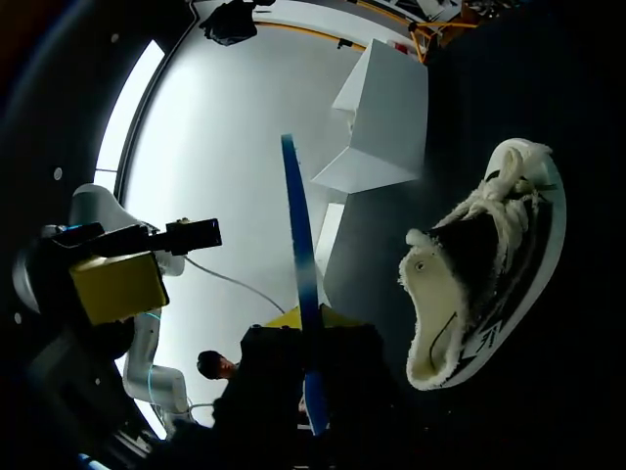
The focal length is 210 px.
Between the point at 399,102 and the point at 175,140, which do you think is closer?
the point at 399,102

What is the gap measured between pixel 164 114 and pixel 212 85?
0.511 m

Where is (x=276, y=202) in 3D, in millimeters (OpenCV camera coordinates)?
(-282, -234, 1522)

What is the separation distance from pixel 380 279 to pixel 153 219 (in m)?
1.852

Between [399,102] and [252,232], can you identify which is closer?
[399,102]

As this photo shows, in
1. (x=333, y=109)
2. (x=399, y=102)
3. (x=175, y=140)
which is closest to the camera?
(x=399, y=102)

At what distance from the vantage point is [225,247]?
5.011ft

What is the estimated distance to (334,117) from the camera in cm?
62.8

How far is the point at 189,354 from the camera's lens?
155.6cm

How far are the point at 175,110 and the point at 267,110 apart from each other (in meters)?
0.866

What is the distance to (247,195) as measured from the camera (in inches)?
58.31

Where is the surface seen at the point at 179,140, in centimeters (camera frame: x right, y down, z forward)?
(-111.5, -77.0, 131.7)

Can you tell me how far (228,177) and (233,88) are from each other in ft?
2.515

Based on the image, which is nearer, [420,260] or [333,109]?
[420,260]

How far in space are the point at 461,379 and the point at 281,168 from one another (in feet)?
5.047

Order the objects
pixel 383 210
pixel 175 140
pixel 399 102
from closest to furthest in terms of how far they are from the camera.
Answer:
pixel 399 102 < pixel 383 210 < pixel 175 140

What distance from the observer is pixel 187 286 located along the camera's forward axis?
1471mm

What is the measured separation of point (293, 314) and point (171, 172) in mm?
1804

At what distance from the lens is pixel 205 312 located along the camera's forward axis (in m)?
1.533

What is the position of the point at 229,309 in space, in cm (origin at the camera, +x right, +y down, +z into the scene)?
(-71.9, 65.0, 156.7)

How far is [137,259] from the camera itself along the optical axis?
131mm

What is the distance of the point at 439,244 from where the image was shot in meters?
0.092

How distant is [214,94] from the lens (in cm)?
126.8
